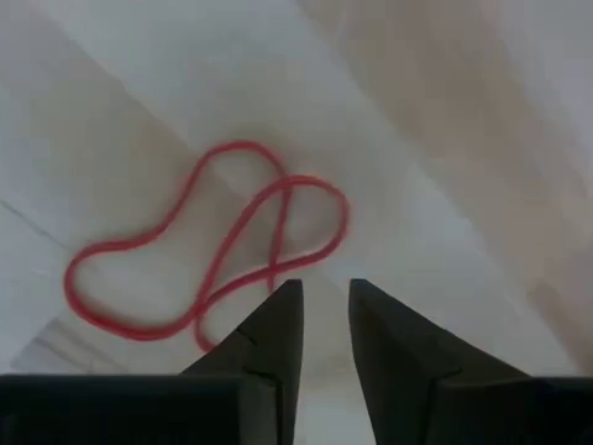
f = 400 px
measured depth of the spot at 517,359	6 in
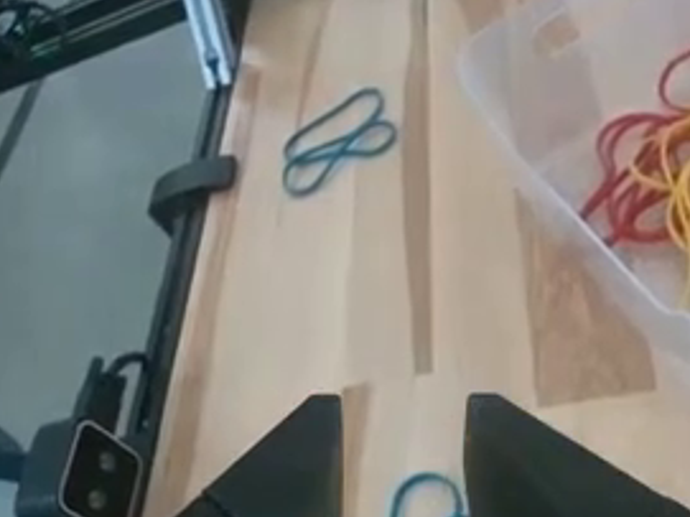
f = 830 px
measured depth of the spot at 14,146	96 in
